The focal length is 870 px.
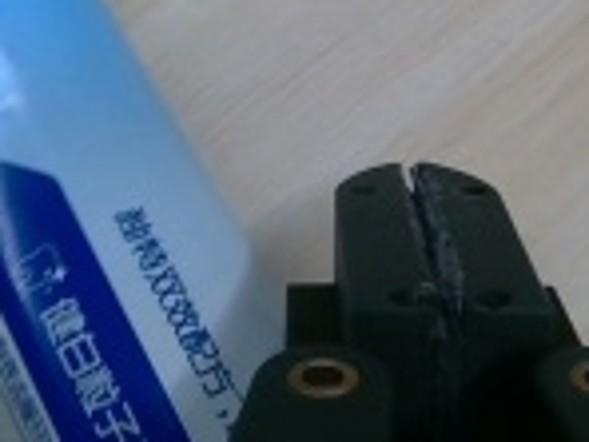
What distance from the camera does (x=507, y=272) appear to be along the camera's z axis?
83 millimetres

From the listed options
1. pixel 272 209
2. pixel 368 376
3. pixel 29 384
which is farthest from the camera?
pixel 272 209

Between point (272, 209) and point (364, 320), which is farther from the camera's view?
point (272, 209)

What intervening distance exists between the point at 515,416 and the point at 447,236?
0.77 inches

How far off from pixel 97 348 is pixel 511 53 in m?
0.082

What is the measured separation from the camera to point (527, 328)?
0.254 ft

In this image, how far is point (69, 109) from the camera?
0.107 m

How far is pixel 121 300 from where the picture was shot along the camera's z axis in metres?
0.102

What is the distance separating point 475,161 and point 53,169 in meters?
0.064

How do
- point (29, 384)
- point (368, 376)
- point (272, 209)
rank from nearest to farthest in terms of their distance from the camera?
point (368, 376) → point (29, 384) → point (272, 209)

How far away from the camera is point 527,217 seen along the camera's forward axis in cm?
13.0

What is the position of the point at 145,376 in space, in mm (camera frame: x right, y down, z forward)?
(-17, 17, 99)

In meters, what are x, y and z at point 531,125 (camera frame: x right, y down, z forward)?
(0.038, -0.015, 0.136)

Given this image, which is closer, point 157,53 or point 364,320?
point 364,320

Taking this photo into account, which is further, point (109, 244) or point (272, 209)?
point (272, 209)

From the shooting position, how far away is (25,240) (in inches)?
4.03

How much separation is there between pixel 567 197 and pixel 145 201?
0.215ft

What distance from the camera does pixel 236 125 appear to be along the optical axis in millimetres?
132

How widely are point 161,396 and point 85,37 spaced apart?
47 mm

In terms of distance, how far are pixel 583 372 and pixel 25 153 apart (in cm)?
6.8

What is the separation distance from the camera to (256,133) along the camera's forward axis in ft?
0.434

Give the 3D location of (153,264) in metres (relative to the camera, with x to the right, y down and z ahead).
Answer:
(-0.017, 0.005, 0.105)

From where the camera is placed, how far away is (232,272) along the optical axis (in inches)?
3.61
